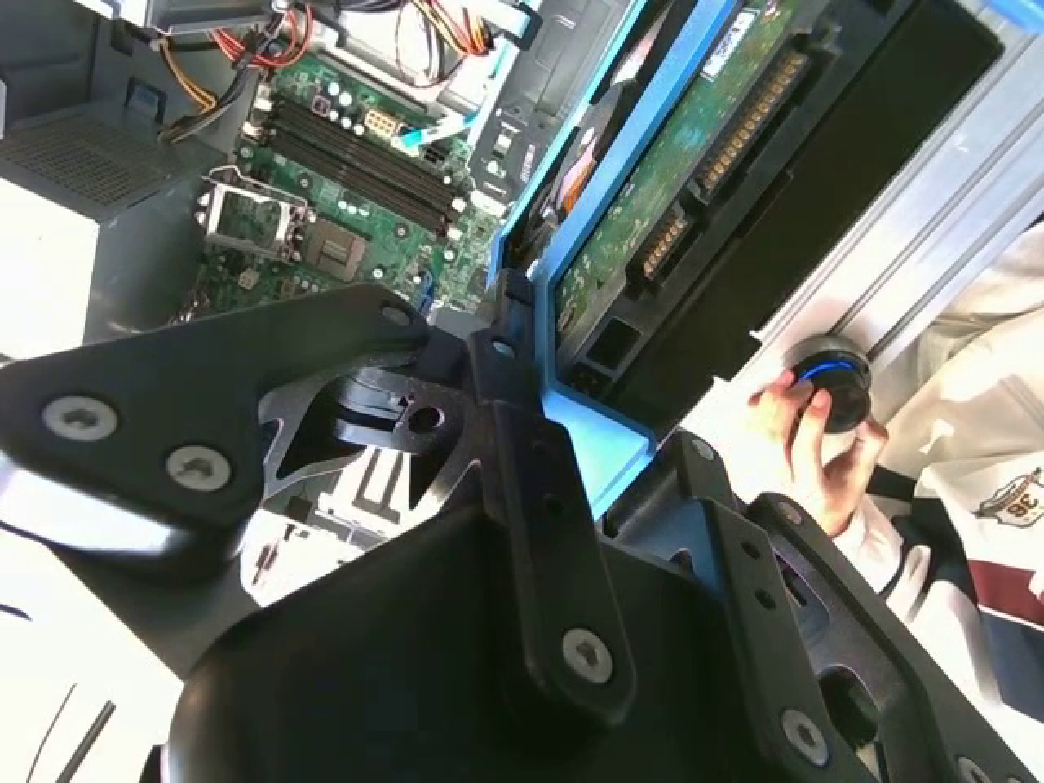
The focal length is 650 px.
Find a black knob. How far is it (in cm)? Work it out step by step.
Position in the image: (832, 362)
Edge pixels: (812, 337), (862, 420)
Span in pixels = √((862 - 812)² + (420 - 337)²) = 97 px
Physical span ≈ 7.4 cm
Depth = focal length · physical span / span in pixels = 650 · 7.4 / 97 = 49.6 cm
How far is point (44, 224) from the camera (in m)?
0.337
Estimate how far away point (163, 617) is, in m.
0.063
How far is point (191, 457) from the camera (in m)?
0.068
